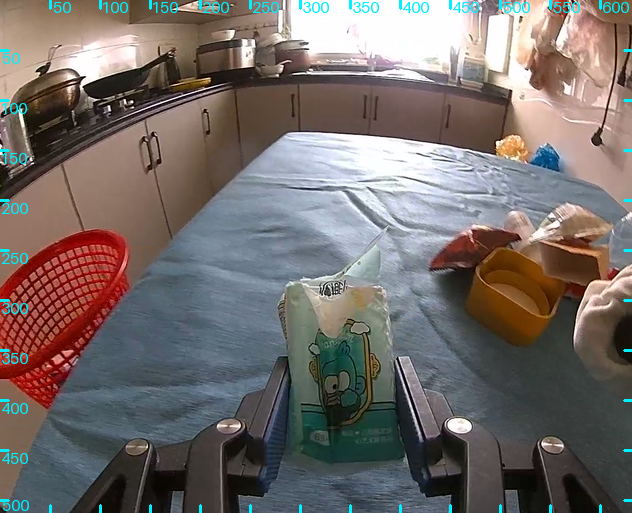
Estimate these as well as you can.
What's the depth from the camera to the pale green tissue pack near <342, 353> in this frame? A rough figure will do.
11 centimetres.
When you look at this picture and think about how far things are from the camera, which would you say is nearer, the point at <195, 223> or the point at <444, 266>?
The point at <444, 266>.
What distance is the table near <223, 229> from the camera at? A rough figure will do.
29 centimetres.
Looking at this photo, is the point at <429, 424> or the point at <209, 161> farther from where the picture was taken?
The point at <209, 161>.
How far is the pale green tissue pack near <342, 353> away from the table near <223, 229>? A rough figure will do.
22 centimetres.
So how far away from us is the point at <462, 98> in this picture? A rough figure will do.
133 centimetres.
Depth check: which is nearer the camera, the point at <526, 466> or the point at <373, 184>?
The point at <526, 466>.
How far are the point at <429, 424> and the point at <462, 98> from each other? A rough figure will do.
167 centimetres.
